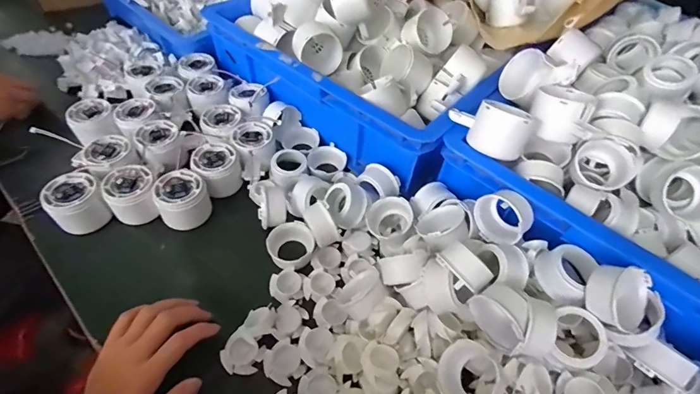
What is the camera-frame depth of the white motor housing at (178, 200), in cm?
44.6
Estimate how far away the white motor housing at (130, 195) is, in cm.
44.5
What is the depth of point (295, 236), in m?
0.422
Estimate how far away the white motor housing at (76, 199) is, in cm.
43.4
